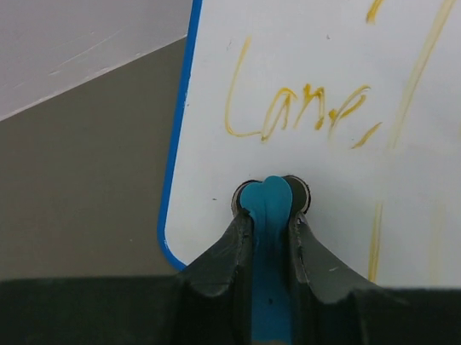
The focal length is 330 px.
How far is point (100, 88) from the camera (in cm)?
29.0
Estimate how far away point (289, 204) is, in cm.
13.0
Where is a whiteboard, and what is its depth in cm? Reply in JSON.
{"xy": [412, 141], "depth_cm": 13.2}
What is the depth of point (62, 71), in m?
0.29
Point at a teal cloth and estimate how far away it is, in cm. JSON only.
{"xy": [267, 199], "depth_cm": 13.3}
